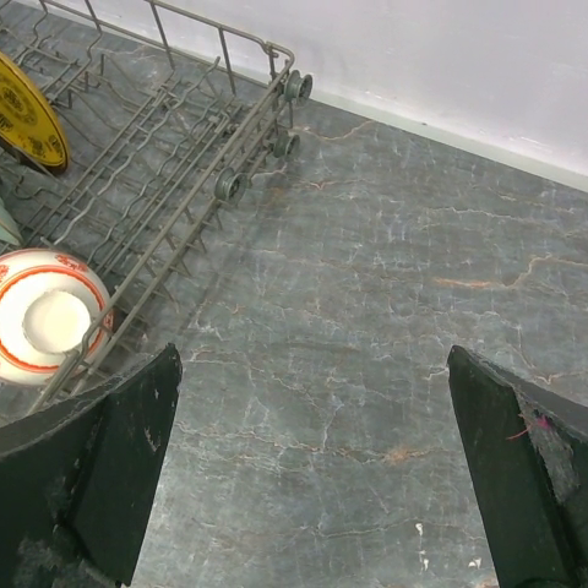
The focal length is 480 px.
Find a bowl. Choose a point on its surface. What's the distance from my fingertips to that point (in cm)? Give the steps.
Where the fingertips would meet: pixel (313, 362), depth: about 14.9 cm
Bowl: pixel (30, 306), depth: about 34.8 cm
Forward = object depth - fingertip depth = 34.8 - 14.9 = 19.9 cm
Right of the fingertips: about -21.0 cm
Down from the fingertips: about -1.2 cm
Distance = sqrt(forward^2 + right^2 + down^2) = sqrt(19.9^2 + (-21.0)^2 + (-1.2)^2) = 29.0 cm
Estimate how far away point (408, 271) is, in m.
0.467
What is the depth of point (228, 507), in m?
0.381
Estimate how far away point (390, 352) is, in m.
0.433
